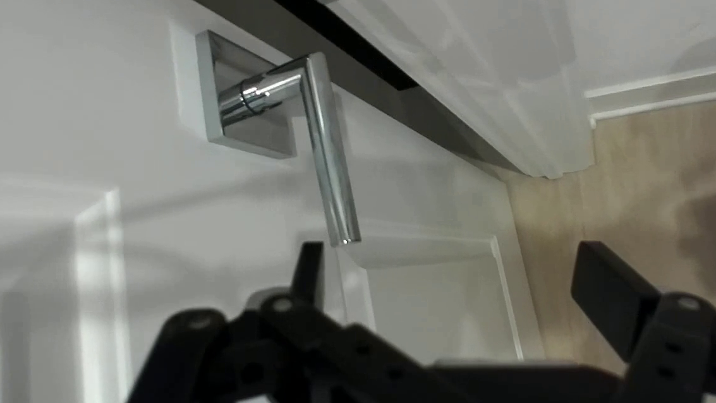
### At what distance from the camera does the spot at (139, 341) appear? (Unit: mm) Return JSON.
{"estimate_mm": 219}

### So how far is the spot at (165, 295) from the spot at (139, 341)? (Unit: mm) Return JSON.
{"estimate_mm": 26}

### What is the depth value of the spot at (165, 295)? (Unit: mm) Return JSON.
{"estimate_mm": 237}

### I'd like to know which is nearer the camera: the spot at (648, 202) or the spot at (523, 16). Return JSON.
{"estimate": "spot at (523, 16)"}

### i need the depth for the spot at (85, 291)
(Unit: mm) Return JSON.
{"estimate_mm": 207}

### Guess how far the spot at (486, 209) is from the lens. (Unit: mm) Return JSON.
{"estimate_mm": 960}

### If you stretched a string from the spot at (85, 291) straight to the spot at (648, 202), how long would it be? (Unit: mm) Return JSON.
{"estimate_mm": 1060}

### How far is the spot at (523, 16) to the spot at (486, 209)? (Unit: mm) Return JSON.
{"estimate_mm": 655}

